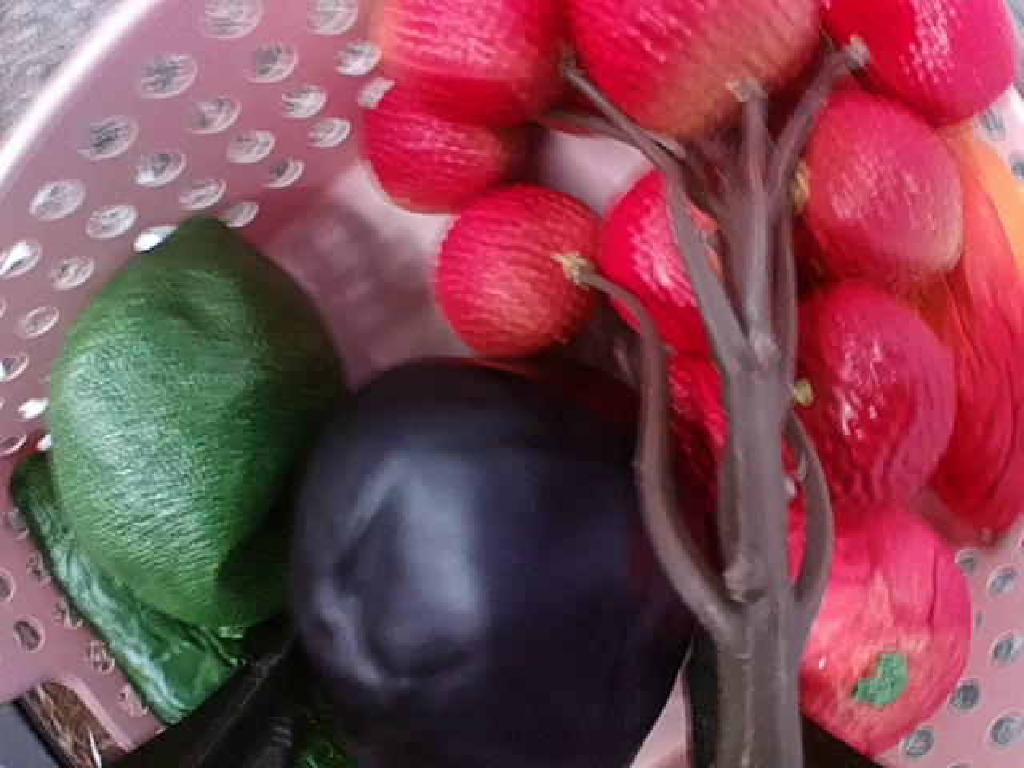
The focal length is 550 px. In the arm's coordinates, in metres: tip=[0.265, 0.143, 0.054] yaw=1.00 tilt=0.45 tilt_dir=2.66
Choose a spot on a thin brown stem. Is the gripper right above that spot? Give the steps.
Thin brown stem: pixel (744, 432)
Spot straight below the gripper: (498, 663)
Error right in the image ≈ 0.027 m
Error up in the image ≈ 0.047 m
Image right, in the arm's axes = (cos(yaw), sin(yaw)) = (cos(1.00), sin(1.00)) = (0.540, 0.841)
Image up, in the arm's axes = (-sin(yaw), cos(yaw)) = (-0.841, 0.540)
Move = error right × image right + error up × image up = 0.027 × (0.540, 0.841) + 0.047 × (-0.841, 0.540) = (-0.025, 0.048) m
Target = tip + move = (0.265, 0.143) + (-0.025, 0.048) = (0.240, 0.191) m
Length of the move = √((-0.025)² + 0.048²) = 0.054 m
Lined up (within 0.02 m)? 0.054 ≥ 0.02, so no
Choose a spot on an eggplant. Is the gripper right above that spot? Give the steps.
Eggplant: pixel (480, 592)
Spot straight below the gripper: (498, 663)
Error right in the image ≈ -0.001 m
Error up in the image ≈ 0.024 m
Image right, in the arm's axes = (cos(yaw), sin(yaw)) = (cos(1.00), sin(1.00)) = (0.540, 0.841)
Image up, in the arm's axes = (-sin(yaw), cos(yaw)) = (-0.841, 0.540)
Move = error right × image right + error up × image up = -0.001 × (0.540, 0.841) + 0.024 × (-0.841, 0.540) = (-0.021, 0.012) m
Target = tip + move = (0.265, 0.143) + (-0.021, 0.012) = (0.244, 0.155) m
Length of the move = √((-0.021)² + 0.012²) = 0.024 m
Lined up (within 0.02 m)? 0.024 ≥ 0.02, so no
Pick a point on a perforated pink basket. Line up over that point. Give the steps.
Perforated pink basket: pixel (144, 112)
Spot straight below the gripper: (498, 663)
Error right in the image ≈ -0.059 m
Error up in the image ≈ 0.099 m
Image right, in the arm's axes = (cos(yaw), sin(yaw)) = (cos(1.00), sin(1.00)) = (0.540, 0.841)
Image up, in the arm's axes = (-sin(yaw), cos(yaw)) = (-0.841, 0.540)
Move = error right × image right + error up × image up = -0.059 × (0.540, 0.841) + 0.099 × (-0.841, 0.540) = (-0.115, 0.004) m
Target = tip + move = (0.265, 0.143) + (-0.115, 0.004) = (0.150, 0.147) m
Length of the move = √((-0.115)² + 0.004²) = 0.115 m
Lined up to begin with (within 0.02 m)? 0.115 ≥ 0.02, so no
